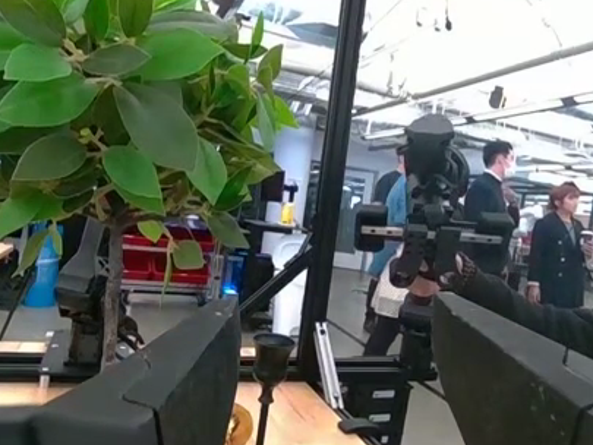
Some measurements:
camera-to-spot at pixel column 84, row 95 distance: 19.7 centimetres
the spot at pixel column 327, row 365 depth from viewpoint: 77.9 centimetres
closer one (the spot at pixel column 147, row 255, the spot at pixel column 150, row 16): the spot at pixel column 150, row 16
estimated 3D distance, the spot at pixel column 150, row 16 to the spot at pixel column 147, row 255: 374.9 centimetres
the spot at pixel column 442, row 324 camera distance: 9.8 centimetres
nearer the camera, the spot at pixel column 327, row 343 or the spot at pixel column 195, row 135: the spot at pixel column 195, row 135
